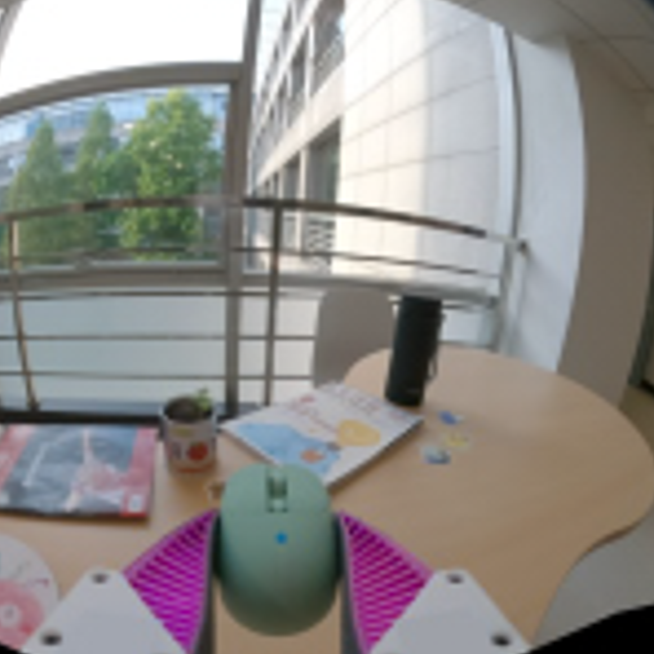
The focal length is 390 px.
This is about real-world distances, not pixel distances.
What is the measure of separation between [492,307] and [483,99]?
1.46 m

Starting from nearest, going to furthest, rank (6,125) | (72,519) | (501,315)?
1. (72,519)
2. (6,125)
3. (501,315)

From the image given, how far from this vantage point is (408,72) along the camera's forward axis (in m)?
3.01

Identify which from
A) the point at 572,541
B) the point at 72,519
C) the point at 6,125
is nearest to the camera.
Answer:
the point at 72,519

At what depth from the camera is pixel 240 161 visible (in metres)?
1.62

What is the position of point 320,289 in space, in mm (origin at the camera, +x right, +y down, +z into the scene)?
(-29, -187, 1902)

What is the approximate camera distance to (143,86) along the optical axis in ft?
4.71

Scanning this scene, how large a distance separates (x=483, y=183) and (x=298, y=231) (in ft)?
4.53

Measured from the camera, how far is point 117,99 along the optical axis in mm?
1440

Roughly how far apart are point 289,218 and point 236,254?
0.29 metres

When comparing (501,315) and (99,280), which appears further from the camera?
(501,315)

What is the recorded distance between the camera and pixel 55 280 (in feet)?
5.14

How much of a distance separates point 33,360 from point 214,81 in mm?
1682

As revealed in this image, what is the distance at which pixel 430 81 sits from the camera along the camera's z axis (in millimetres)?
2730

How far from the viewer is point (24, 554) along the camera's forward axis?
0.825 ft

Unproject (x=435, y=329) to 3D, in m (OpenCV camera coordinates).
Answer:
(0.201, 0.000, 0.699)

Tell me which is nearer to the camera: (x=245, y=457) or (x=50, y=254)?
(x=245, y=457)

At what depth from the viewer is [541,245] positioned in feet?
6.14

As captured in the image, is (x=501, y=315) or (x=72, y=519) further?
(x=501, y=315)

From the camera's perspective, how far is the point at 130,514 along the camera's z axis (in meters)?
0.36

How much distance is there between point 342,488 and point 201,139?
5.516ft

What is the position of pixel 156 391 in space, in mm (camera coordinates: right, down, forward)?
(-865, 316, 1823)

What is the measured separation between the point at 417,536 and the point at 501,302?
6.623 feet
